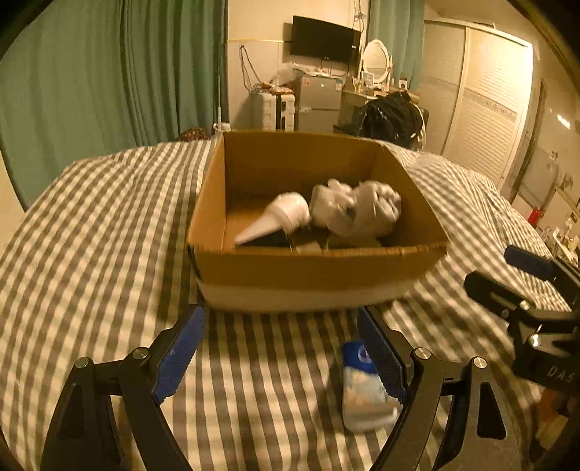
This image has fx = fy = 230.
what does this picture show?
an open cardboard box with a few items in it sits on a striped cloth in a room, with black and blue gripper fingers reaching in from the bottom of the view.
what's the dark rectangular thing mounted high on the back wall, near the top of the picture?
it looks like a flat screen tv or monitor.
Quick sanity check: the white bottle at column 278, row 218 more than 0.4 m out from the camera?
Nope.
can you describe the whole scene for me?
a brown cardboard box holding a white bottle-like item and a bunched-up pale plastic bag sits on a striped cloth, with a small white and dark blue object lying in front of it. black gripper fingers with blue pads come in from the bottom edge. behind the box there are green curtains, a dark screen up on the wall, an oval mirror and a white sliding-door wardrobe.
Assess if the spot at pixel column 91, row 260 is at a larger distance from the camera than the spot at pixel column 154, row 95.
Nope.
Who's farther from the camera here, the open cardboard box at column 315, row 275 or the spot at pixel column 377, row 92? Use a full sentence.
Between the open cardboard box at column 315, row 275 and the spot at pixel column 377, row 92, the one lying at greater depth is the spot at pixel column 377, row 92.
